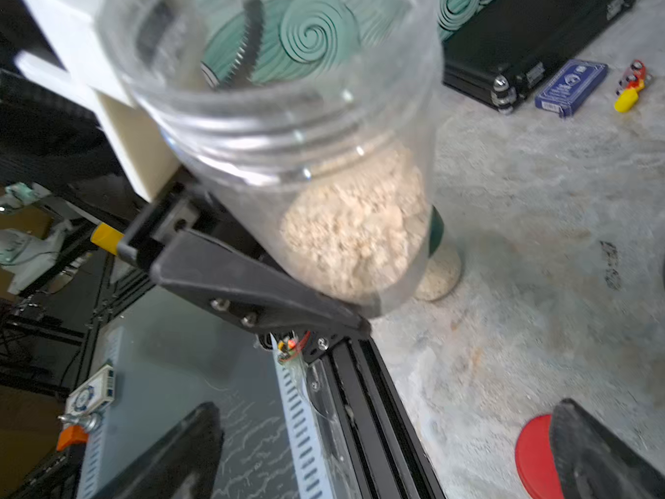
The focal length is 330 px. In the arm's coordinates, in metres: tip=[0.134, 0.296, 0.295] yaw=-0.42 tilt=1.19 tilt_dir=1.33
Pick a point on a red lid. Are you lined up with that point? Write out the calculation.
Red lid: pixel (532, 449)
Going straight down, the gripper lands at: (509, 491)
Gap right in the picture ≈ 0.028 m
Gap up in the picture ≈ 0.026 m
Picture right, in the arm's axes = (cos(yaw), sin(yaw)) = (cos(-0.42), sin(-0.42)) = (0.913, -0.408)
Picture up, in the arm's axes = (-sin(yaw), cos(yaw)) = (0.408, 0.913)
Move = gap right × picture right + gap up × picture up = 0.028 × (0.913, -0.408) + 0.026 × (0.408, 0.913) = (0.036, 0.012) m
Target = tip + move = (0.134, 0.296) + (0.036, 0.012) = (0.170, 0.308) m
Length of the move = √(0.036² + 0.012²) = 0.038 m
Lined up (within 0.02 m)? 0.038 ≥ 0.02, so no
